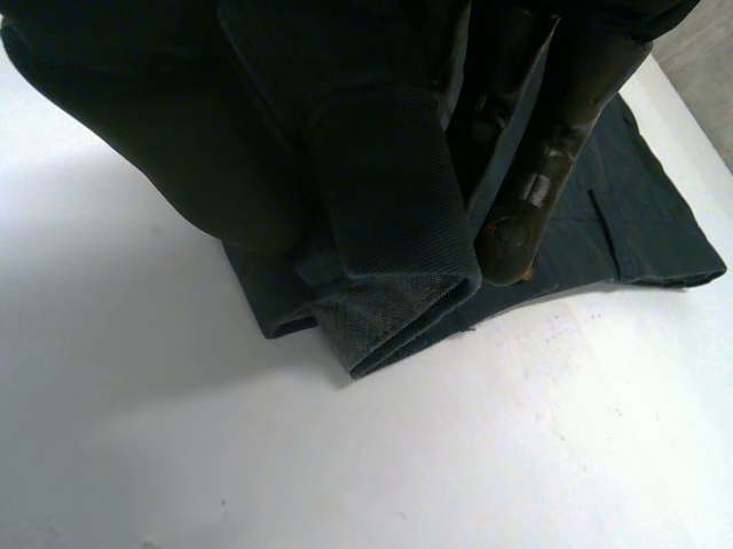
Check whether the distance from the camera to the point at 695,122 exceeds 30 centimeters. yes
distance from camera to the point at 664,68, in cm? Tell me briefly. Looks like 62.5 centimeters.
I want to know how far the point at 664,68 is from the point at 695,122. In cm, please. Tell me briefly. I get 9.1 centimeters.
